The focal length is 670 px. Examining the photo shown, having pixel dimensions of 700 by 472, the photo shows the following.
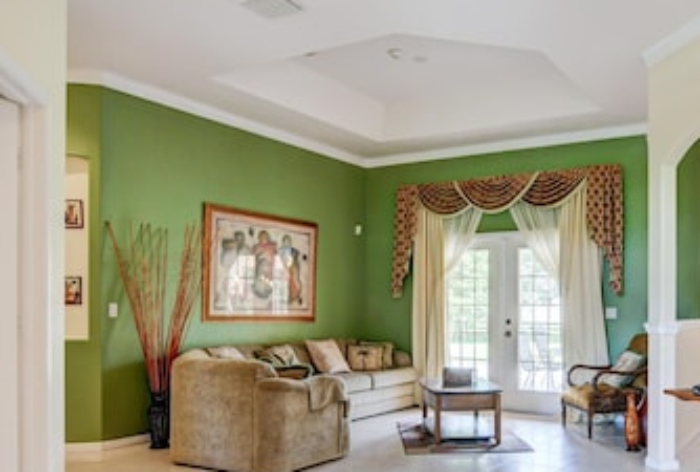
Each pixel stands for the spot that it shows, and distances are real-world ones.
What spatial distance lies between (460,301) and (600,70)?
137 inches

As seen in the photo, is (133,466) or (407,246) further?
(407,246)

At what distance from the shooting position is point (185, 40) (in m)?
5.27

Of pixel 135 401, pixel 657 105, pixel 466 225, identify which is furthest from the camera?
pixel 466 225

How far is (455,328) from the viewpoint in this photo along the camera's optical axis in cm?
794

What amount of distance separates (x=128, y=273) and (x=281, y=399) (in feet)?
6.45

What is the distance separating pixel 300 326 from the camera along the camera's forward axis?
25.4 feet

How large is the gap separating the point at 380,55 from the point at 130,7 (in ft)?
7.71

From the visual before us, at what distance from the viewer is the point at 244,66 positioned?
5.74m

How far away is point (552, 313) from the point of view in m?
7.23

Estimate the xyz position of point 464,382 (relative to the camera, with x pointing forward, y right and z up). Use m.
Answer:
(5.92, 1.04, -1.33)

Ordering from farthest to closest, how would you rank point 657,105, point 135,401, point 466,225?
point 466,225
point 135,401
point 657,105

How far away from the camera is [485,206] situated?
7.64 metres

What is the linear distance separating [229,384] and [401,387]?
3.07 meters

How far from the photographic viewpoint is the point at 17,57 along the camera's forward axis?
3161mm

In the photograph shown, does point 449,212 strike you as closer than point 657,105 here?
No

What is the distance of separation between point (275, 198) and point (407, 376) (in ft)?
8.27

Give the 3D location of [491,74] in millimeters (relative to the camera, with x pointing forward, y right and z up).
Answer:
(6728, 1439, 1610)

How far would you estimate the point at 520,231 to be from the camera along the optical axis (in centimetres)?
746

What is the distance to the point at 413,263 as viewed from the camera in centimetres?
823

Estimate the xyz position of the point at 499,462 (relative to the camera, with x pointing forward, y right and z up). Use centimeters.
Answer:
(511, 120, -181)

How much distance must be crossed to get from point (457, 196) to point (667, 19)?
12.6 feet

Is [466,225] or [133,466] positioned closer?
[133,466]
